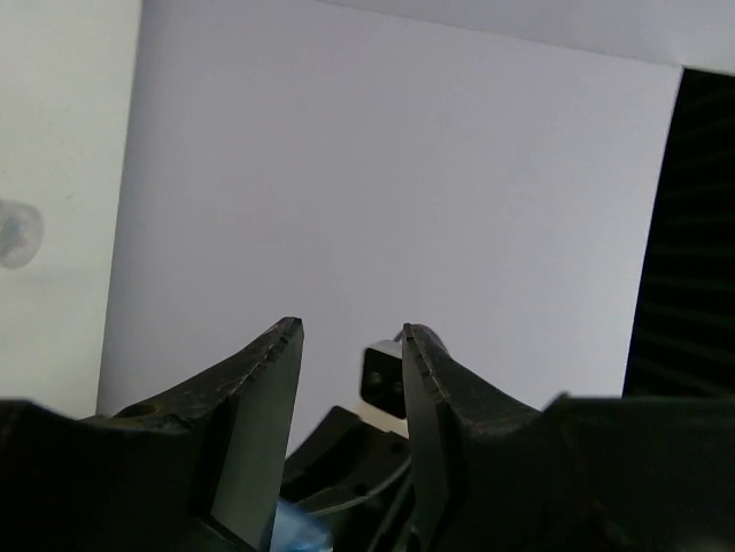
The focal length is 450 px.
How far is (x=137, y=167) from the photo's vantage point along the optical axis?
705 mm

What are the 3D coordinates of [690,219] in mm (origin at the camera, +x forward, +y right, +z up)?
(1898, 1375, 259)

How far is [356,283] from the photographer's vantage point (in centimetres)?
74.5

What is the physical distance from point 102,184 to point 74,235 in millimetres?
91

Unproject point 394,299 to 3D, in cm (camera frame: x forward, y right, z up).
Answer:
(75.1, 4.5, -3.2)

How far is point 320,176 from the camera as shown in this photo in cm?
72.9

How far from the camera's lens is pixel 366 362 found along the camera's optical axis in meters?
0.300

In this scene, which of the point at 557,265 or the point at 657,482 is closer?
the point at 657,482

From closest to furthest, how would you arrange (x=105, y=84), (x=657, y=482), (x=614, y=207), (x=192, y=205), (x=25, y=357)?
1. (x=657, y=482)
2. (x=25, y=357)
3. (x=105, y=84)
4. (x=192, y=205)
5. (x=614, y=207)

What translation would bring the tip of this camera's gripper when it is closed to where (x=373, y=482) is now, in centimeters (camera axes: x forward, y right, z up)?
(7.9, 0.9, -8.6)

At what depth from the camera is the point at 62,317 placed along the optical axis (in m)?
0.562

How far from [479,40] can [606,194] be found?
0.334m

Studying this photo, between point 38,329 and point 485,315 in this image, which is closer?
point 38,329

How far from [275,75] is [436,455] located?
746 mm

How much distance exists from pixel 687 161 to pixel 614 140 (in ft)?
4.950

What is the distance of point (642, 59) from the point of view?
0.739 meters

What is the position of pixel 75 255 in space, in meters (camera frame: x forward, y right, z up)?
(0.572, -0.375, 0.031)

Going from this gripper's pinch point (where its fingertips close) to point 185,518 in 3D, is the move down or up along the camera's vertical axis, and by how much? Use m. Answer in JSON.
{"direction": "down", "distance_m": 0.017}

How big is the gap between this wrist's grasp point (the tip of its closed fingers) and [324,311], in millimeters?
600

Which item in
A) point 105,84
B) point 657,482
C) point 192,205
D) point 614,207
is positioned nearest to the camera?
point 657,482

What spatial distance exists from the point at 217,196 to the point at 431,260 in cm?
36.1

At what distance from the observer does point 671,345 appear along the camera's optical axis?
1.955m

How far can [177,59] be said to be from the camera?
27.60 inches

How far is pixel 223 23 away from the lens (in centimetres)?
70.3

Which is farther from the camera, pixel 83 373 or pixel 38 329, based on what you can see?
pixel 83 373

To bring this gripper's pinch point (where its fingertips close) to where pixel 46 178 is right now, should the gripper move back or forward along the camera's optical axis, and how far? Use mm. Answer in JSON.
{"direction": "forward", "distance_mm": 347}

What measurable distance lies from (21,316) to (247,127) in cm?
41.0
